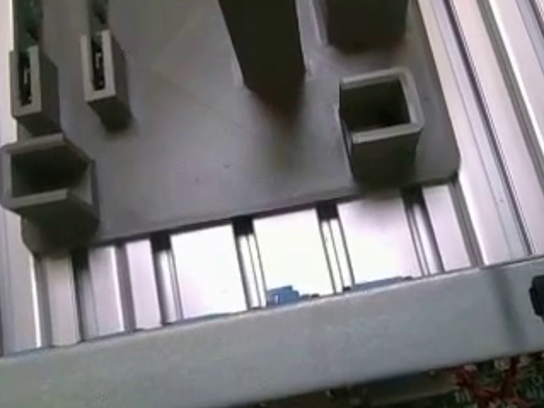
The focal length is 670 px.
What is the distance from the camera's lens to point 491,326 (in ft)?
0.40

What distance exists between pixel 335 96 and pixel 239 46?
0.191 ft

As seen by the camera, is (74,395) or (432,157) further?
(432,157)

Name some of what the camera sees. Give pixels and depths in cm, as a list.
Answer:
- case wall (225, 352): 12.5 cm

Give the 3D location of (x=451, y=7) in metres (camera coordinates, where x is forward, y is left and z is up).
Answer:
(0.338, -0.091, 0.100)

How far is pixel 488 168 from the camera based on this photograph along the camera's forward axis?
311 millimetres

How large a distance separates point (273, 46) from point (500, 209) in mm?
125

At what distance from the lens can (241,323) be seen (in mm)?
126

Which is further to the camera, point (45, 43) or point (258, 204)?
point (45, 43)

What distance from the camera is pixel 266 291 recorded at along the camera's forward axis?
30.4 cm

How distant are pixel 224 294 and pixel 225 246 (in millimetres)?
22

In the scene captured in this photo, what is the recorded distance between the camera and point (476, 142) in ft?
1.03

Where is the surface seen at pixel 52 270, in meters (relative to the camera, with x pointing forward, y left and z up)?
(0.317, 0.104, -0.031)

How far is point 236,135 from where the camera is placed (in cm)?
32.2

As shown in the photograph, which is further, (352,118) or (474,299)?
(352,118)

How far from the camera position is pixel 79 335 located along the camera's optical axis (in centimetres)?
30.5

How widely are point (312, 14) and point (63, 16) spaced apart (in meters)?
0.13

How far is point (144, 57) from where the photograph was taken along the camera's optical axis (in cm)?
33.8
